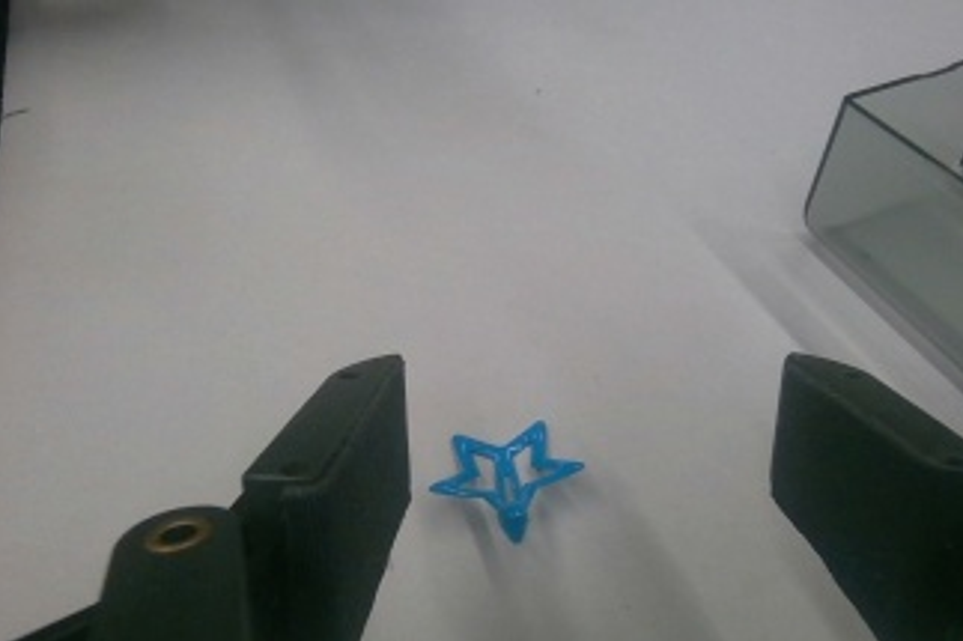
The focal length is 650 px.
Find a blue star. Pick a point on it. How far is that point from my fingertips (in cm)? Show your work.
Where the fingertips would meet: at (575, 395), depth ~ 11.2 cm
Blue star: at (508, 499), depth ~ 13.7 cm
Ahead = object depth - fingertip depth = 13.7 - 11.2 = 2.5 cm
Right of the fingertips ~ -1.2 cm
Down from the fingertips ~ 2.3 cm
Total distance = sqrt(ahead**2 + right**2 + down**2) = sqrt(2.5**2 + (-1.2)**2 + 2.3**2) = 3.6 cm
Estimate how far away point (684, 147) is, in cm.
21.6
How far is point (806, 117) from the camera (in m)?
0.227
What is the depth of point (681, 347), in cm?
16.4
